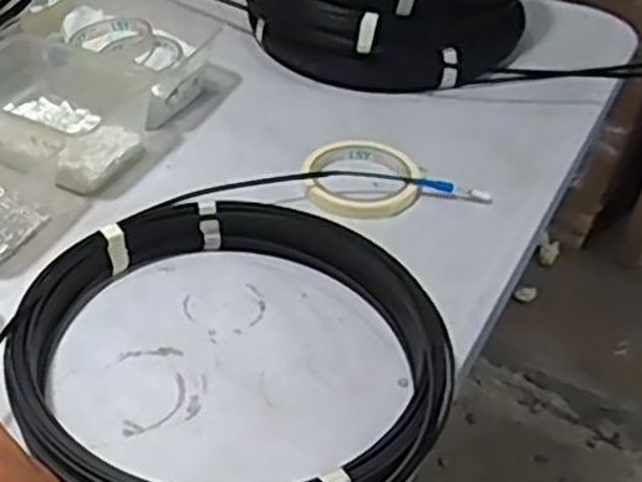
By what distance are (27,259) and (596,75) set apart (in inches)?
21.49

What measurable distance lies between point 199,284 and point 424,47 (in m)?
0.35

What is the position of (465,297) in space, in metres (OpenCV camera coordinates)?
(0.100, 0.042, 0.602)

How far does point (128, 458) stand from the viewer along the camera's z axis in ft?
1.53

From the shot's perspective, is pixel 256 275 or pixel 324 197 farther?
pixel 324 197

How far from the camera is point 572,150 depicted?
0.82 m

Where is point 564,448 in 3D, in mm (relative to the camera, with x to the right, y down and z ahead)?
(389, 348, 1403)

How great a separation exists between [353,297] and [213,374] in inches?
4.90

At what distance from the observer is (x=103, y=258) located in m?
0.57

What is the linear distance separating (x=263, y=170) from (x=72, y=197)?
6.57 inches

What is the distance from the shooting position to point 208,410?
50.2cm

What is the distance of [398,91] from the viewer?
80.4 centimetres

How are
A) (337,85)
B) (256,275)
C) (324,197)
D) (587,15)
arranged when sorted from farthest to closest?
(587,15) → (337,85) → (324,197) → (256,275)

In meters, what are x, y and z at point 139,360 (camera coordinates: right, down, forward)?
(-0.125, 0.083, 0.530)

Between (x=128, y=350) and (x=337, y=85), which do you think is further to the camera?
(x=337, y=85)

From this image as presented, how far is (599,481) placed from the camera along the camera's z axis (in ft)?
4.48

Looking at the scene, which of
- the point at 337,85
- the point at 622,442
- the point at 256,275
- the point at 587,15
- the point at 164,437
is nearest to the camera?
the point at 164,437

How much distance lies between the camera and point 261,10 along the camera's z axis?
819 millimetres

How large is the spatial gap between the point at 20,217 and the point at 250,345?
233 mm

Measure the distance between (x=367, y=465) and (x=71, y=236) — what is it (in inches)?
13.22

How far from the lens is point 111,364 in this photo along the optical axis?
0.53 metres

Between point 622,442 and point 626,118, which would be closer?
point 622,442

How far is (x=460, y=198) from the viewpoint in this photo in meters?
0.68
